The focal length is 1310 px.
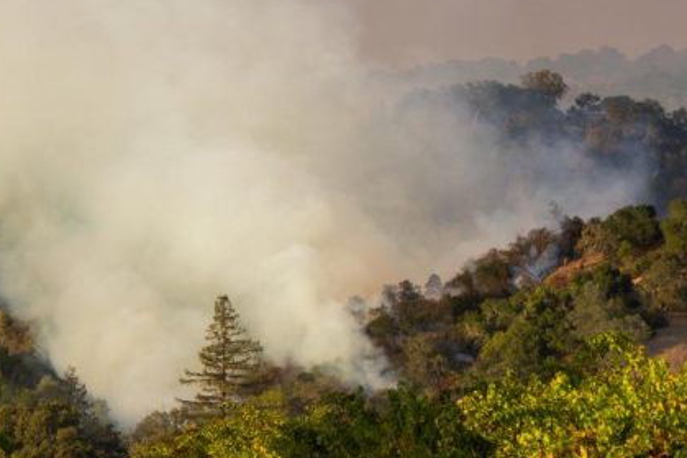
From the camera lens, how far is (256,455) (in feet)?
125

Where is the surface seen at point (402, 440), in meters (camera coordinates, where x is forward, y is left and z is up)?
(25.34, -1.10, -4.03)

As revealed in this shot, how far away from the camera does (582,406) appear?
59.2ft

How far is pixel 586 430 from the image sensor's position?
1759cm

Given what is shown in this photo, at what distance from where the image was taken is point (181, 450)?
172ft

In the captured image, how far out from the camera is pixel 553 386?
2042 cm

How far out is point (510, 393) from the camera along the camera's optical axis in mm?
22041

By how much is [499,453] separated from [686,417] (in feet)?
18.1

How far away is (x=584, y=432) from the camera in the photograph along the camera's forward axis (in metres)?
17.6

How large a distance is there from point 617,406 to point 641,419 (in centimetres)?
54

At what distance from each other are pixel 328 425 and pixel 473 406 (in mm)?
10372

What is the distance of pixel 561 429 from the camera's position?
1804 cm

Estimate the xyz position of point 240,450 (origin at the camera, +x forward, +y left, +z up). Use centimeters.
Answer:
(4075, 323, -687)

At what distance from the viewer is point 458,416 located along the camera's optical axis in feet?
74.4

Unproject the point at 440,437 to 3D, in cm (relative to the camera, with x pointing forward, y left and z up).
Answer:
(2331, -167, -364)
